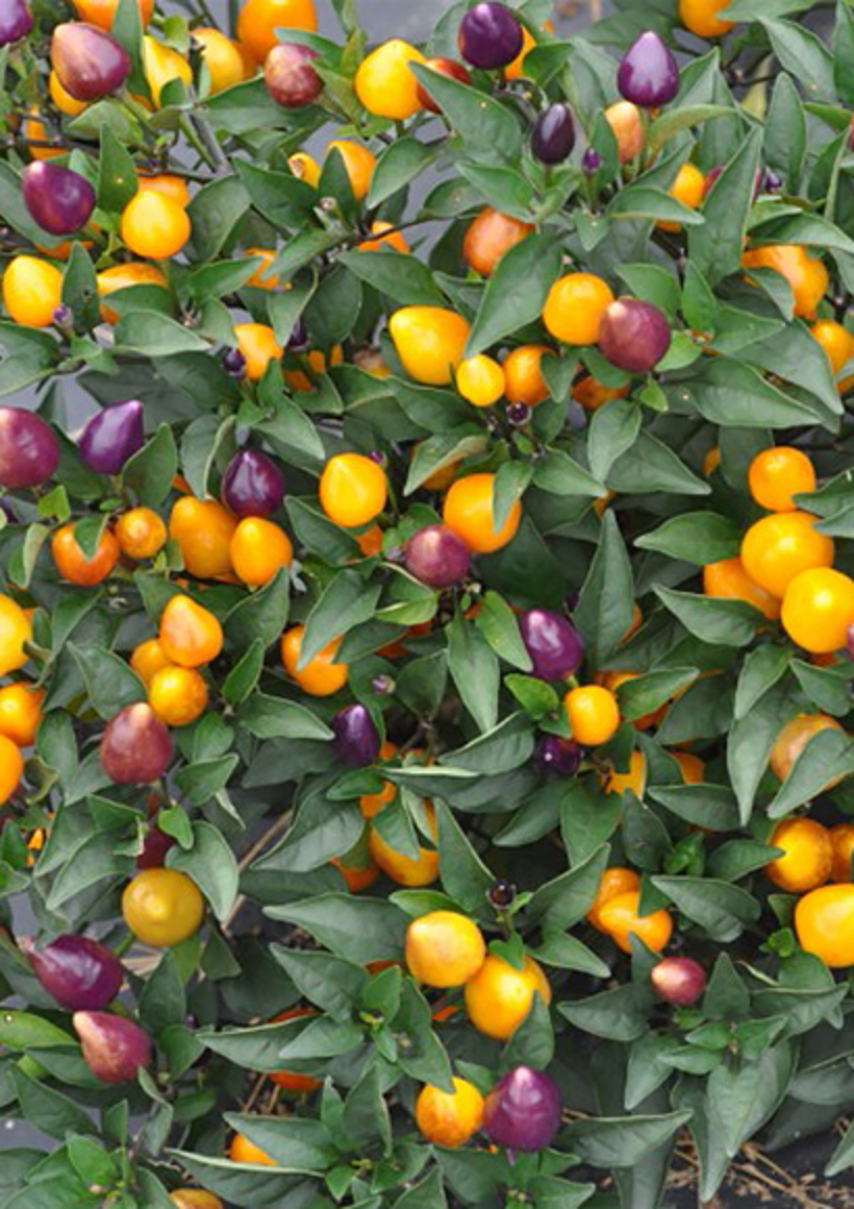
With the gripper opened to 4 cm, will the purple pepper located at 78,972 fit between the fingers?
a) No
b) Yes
b
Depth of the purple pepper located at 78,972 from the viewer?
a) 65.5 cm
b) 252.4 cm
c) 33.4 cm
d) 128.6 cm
a
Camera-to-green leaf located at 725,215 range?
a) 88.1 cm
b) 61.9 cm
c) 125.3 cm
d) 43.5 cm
b
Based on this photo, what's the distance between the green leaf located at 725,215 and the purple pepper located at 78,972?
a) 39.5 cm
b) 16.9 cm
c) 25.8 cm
c
